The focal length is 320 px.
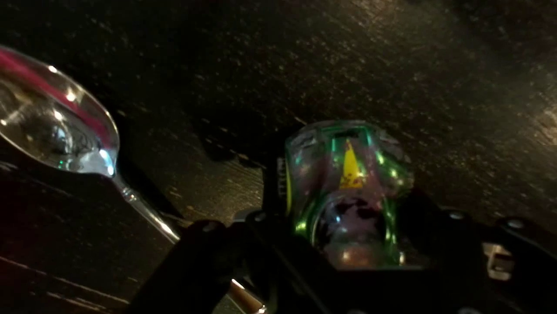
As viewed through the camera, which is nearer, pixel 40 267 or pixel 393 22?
pixel 393 22

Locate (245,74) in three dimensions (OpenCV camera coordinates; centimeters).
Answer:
(-1.7, -4.1, 15.5)

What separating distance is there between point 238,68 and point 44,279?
0.538 feet

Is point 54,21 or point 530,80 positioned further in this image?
point 530,80

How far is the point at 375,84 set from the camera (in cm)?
16.3

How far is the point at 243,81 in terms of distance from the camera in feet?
0.512

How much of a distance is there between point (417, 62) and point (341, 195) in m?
0.085

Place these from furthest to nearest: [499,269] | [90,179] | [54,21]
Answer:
[90,179] > [54,21] > [499,269]

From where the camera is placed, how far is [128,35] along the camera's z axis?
0.476ft

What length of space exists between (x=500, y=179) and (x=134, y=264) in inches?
8.64

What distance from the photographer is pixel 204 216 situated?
0.179 meters

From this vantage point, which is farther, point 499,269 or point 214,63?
point 214,63

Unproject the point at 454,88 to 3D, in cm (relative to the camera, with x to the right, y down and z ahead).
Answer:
(9.1, -3.7, 16.7)

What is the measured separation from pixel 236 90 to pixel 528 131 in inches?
6.44

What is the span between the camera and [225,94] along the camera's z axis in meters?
0.157

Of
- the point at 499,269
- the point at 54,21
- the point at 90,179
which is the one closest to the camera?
the point at 499,269

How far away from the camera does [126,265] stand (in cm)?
18.5

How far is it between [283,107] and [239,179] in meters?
0.046

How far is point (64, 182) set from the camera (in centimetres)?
16.5

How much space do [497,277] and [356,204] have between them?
0.183ft

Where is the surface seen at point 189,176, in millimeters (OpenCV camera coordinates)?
(-48, 9, 170)

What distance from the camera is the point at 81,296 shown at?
0.620 ft

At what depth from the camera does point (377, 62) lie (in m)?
0.159
